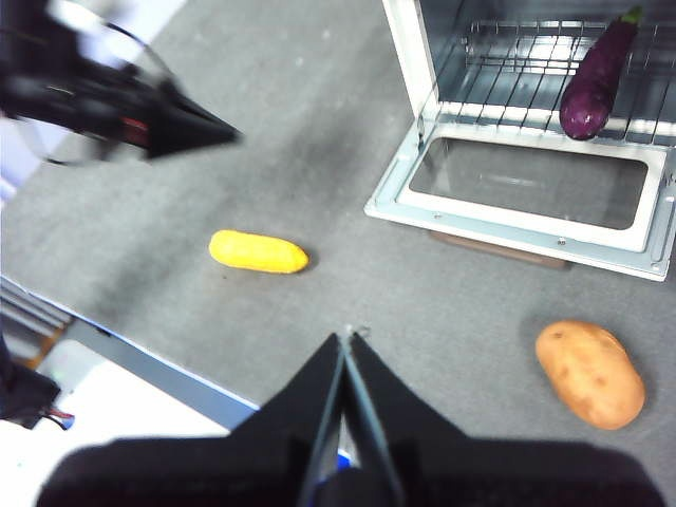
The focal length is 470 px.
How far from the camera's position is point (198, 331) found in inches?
22.41

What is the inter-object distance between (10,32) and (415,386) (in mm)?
422

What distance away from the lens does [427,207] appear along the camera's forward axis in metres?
0.51

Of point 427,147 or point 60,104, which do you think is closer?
point 60,104

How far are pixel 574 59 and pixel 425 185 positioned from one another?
8.67 inches

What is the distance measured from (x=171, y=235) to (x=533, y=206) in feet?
1.56

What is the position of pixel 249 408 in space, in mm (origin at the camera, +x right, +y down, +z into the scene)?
(-102, 165, 503)

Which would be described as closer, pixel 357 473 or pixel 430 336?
pixel 357 473

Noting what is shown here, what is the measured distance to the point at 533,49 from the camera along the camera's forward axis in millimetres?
576

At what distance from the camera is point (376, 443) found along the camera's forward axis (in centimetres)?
8.2

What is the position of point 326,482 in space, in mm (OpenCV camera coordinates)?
(-3, 37, 76)

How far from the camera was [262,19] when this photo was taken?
35.13 inches

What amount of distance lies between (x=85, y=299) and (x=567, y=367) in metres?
0.60

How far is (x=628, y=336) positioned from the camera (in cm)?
41.9

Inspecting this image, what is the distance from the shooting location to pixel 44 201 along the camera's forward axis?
2.656 feet

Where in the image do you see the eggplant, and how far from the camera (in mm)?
(594,77), 427 mm

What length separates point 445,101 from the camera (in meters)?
0.56

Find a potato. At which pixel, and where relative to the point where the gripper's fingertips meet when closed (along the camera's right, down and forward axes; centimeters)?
[590,372], offset (18.5, 6.5, 22.8)

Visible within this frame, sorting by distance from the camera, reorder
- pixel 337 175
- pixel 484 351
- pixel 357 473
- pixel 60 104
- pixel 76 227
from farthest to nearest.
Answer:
pixel 76 227 → pixel 337 175 → pixel 484 351 → pixel 60 104 → pixel 357 473
